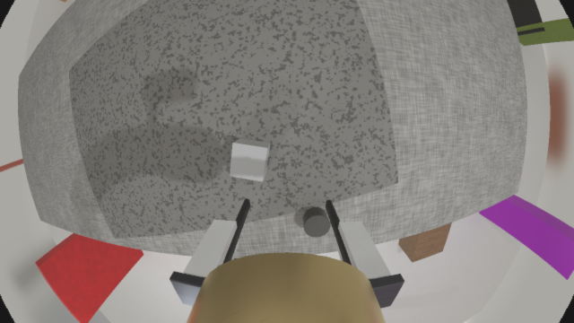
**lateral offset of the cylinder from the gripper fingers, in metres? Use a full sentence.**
Measured sideways from the fingers, the position of the cylinder is 0.04 meters right.

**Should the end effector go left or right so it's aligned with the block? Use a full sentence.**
Compared with the jaws, the block is off to the left.

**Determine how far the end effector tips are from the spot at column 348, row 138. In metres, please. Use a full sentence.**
From the fingertips, the distance to the spot at column 348, row 138 comes to 0.15 meters.

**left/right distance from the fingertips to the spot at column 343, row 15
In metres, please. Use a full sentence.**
To line the gripper up with the spot at column 343, row 15, it needs to move 0.08 meters right.

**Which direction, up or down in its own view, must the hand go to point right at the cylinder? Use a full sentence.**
To point right at the cylinder, the image-frame shift for the gripper is down.

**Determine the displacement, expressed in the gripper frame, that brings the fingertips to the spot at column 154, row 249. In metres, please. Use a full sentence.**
Seen from the gripper's frame, the fingertips reach the spot at column 154, row 249 by moving 0.27 meters left, 0.18 meters down and 0.11 meters forward.

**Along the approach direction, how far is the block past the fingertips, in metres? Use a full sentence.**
In the gripper's forward direction, the gap from the tips to the block measures 0.07 meters.

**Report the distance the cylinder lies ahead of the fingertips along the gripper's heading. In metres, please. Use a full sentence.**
Moving straight along its axis, the tool tip reaches the level of the cylinder after 0.09 meters.

